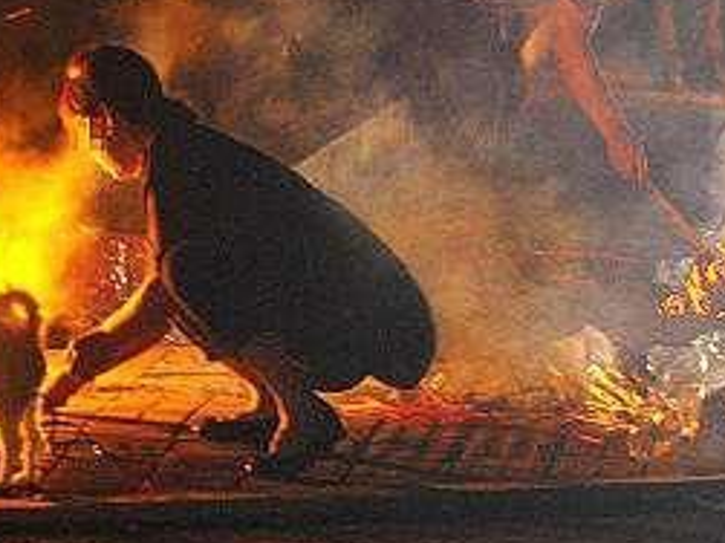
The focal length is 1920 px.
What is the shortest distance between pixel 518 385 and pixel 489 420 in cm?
74

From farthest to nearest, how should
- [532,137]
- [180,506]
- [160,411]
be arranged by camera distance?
[532,137], [160,411], [180,506]

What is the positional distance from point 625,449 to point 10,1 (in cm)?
482

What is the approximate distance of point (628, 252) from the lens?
510 inches

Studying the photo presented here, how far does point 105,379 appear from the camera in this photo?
11.3 metres

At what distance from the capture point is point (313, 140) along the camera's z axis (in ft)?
41.4

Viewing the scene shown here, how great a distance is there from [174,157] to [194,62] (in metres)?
2.56

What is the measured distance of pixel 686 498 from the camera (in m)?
9.73

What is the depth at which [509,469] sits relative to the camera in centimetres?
997

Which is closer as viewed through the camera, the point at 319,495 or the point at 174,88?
the point at 319,495

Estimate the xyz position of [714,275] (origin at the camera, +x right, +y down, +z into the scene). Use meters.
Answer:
(2.34, 0.03, 12.83)

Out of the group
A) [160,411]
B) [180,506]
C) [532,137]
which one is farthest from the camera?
[532,137]

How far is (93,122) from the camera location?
32.5 ft

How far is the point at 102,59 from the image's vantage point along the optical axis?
9811 millimetres

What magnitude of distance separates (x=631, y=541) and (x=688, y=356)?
1.97m

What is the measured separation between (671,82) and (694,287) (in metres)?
1.57

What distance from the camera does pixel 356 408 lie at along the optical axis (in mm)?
10952

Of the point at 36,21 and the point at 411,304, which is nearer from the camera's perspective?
the point at 411,304

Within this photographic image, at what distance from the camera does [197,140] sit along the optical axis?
9913mm

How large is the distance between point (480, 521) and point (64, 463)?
209cm

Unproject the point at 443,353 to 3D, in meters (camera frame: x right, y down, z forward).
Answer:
(0.50, 0.51, 12.03)

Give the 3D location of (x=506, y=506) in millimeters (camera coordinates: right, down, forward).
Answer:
(703, 1146, 9432)

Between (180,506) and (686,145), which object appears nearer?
(180,506)
